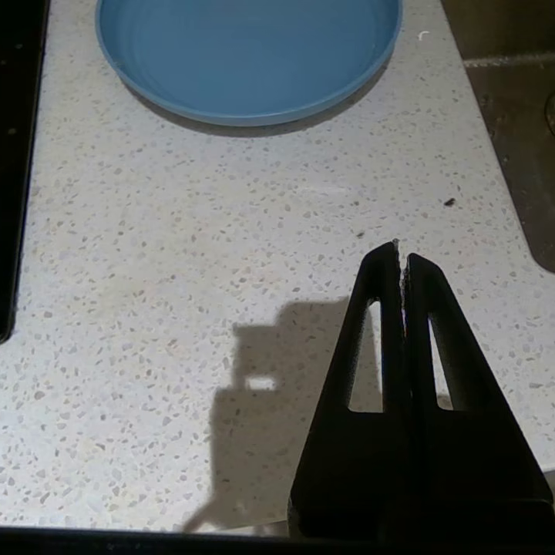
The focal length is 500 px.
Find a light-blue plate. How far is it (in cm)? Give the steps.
Position in the image: (247, 54)
Edges: (109, 63), (385, 63)
Size in the image = 385 - 109 = 276 px
Physical size ≈ 16.6 cm
Depth = focal length * physical size / size in the image = 500 * 16.6 / 276 = 30.1 cm
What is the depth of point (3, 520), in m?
0.22
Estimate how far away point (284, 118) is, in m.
0.29
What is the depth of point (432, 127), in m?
0.32
